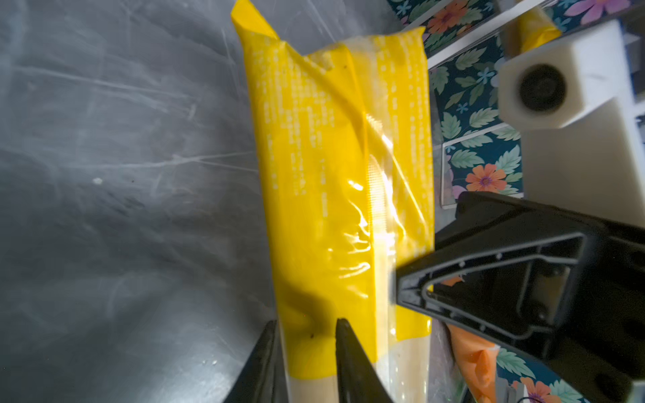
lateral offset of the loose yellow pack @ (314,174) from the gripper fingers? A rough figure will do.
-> Right: 3 millimeters
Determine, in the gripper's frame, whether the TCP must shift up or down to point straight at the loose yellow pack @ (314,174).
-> Up
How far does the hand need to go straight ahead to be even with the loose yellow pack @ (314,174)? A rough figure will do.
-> 28 millimeters
